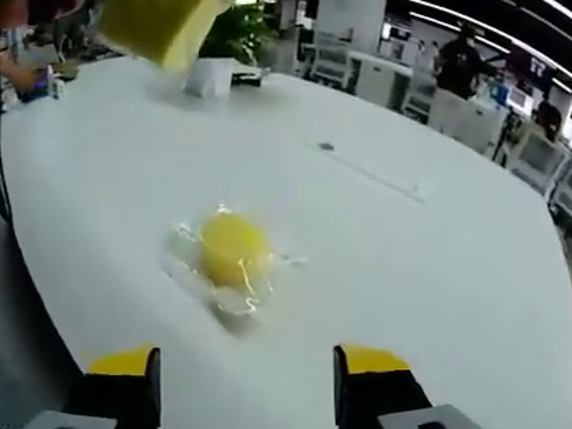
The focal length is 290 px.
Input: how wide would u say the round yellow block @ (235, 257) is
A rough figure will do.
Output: In reality, the round yellow block @ (235, 257) is 3 inches wide.
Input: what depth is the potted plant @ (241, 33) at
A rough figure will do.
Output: The potted plant @ (241, 33) is at a depth of 27 inches.
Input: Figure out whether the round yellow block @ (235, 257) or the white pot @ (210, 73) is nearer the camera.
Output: From the camera's viewpoint, the closer of the white pot @ (210, 73) and the round yellow block @ (235, 257) is the round yellow block.
